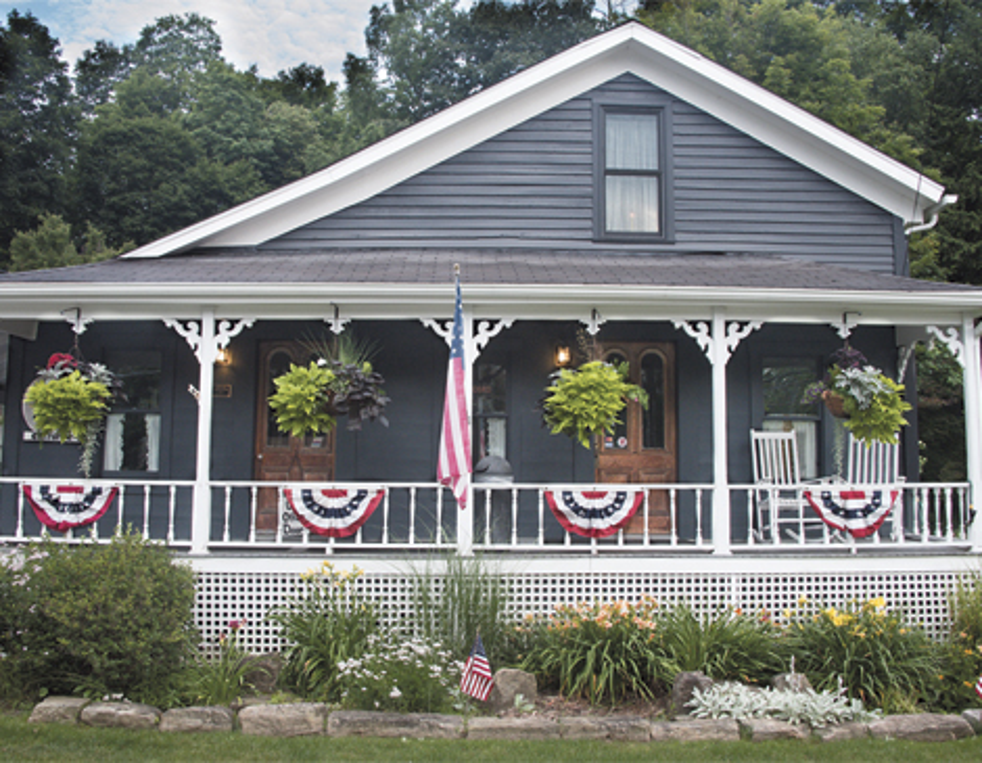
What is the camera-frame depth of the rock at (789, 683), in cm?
612.5
